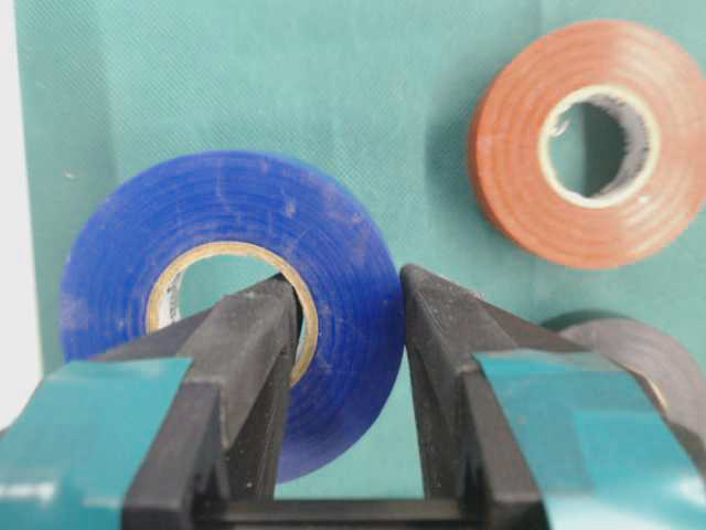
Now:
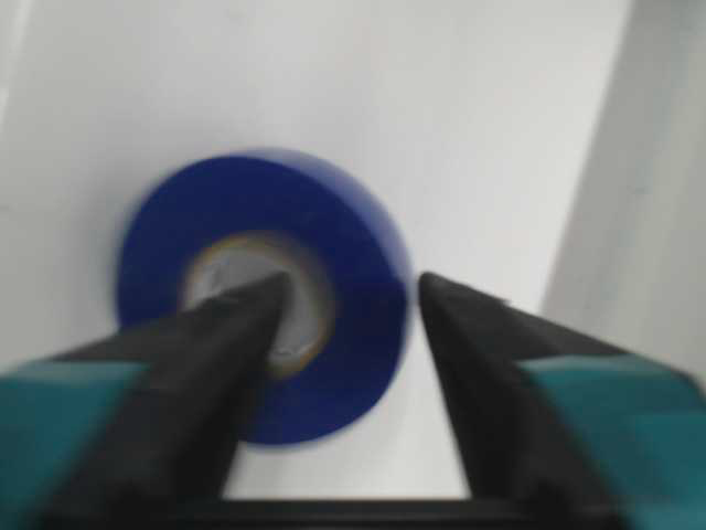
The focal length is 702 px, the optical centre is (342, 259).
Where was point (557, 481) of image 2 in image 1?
on the gripper
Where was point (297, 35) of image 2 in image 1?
out of view
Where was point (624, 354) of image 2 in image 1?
on the gripper
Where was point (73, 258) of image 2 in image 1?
out of view
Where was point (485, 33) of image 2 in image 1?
out of view
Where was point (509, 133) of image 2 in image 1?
out of view
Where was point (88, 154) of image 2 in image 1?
out of view
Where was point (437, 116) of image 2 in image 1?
out of view
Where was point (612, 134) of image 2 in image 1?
out of view
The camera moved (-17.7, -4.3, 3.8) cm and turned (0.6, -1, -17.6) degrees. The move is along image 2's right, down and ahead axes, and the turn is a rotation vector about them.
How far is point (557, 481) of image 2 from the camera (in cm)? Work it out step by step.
In image 1: it moves with the camera, so can't triangulate
Depth by eye ≈ 8.8 cm
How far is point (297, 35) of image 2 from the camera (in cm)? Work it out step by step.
In image 1: out of view, so can't triangulate
Depth by eye ≈ 19.9 cm
